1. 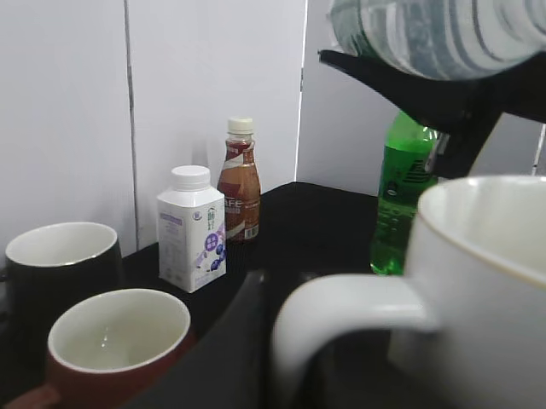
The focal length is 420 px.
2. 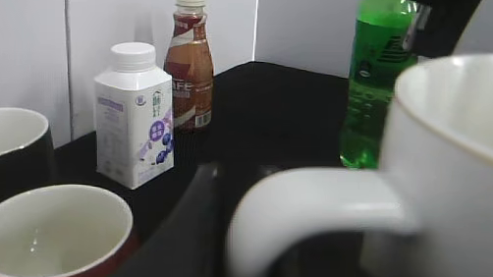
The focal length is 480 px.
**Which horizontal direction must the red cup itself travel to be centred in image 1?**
Right

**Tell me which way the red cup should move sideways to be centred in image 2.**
Right

